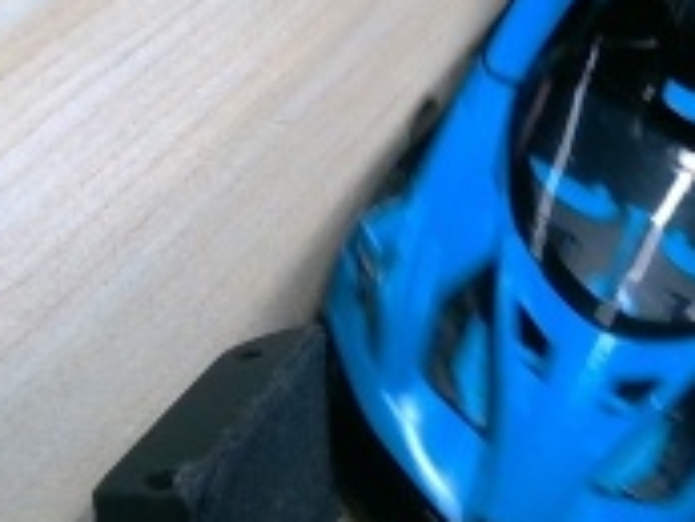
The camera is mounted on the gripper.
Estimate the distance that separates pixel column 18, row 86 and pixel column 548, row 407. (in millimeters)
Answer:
The distance is about 95 mm.
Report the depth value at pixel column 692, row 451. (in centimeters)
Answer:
Somewhere near 8.8 cm.
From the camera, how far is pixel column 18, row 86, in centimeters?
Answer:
Close to 14.2 cm.
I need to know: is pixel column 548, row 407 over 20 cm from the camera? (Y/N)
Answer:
N
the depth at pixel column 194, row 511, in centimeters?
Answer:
I'd say 6.4 cm.
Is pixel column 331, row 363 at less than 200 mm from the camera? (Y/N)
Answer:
Y
